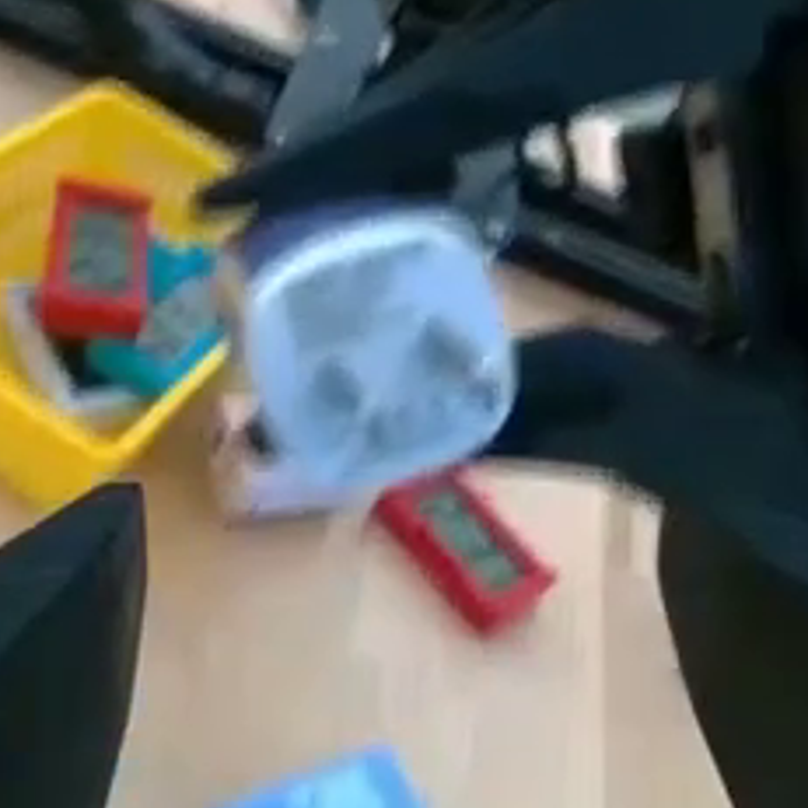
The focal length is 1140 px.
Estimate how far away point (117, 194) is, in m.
0.41
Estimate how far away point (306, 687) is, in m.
0.35
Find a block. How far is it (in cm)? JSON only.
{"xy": [369, 348], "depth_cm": 13.4}
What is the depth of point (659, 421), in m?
0.16
